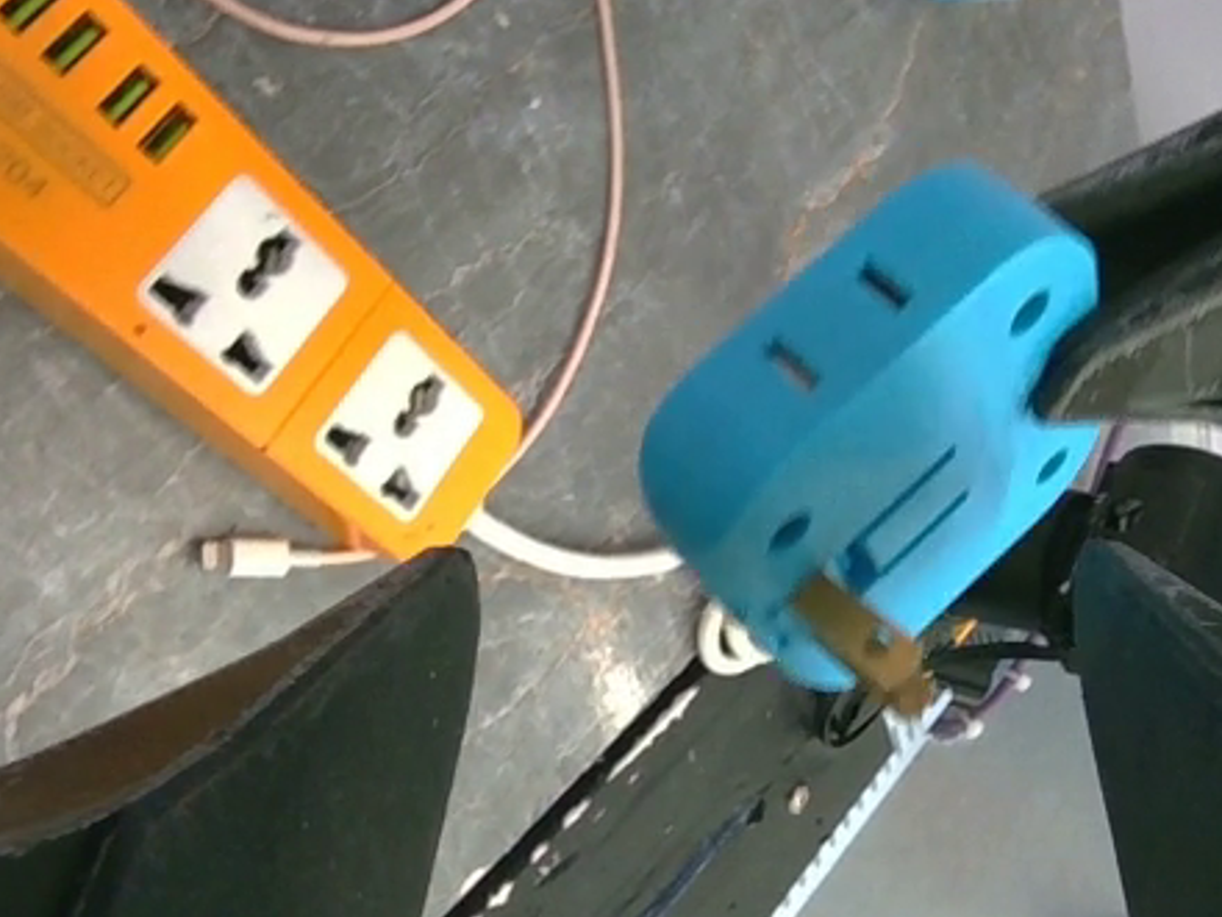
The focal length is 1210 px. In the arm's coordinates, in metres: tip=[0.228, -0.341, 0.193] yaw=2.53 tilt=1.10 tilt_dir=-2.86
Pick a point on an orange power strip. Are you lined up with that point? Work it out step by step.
Orange power strip: pixel (9, 101)
Where the gripper would land, going straight down: (770, 567)
Gap right in the image ≈ -0.030 m
Gap up in the image ≈ 0.068 m
Image right, in the arm's axes = (cos(yaw), sin(yaw)) = (cos(2.53), sin(2.53)) = (-0.819, 0.574)
Image up, in the arm's axes = (-sin(yaw), cos(yaw)) = (-0.574, -0.819)
Move = gap right × image right + gap up × image up = -0.030 × (-0.819, 0.574) + 0.068 × (-0.574, -0.819) = (-0.014, -0.073) m
New position = tip + move = (0.228, -0.341) + (-0.014, -0.073) = (0.214, -0.414) m
Length of the move = √((-0.014)² + (-0.073)²) = 0.074 m
Lined up (within 0.02 m)? 0.074 ≥ 0.02, so no
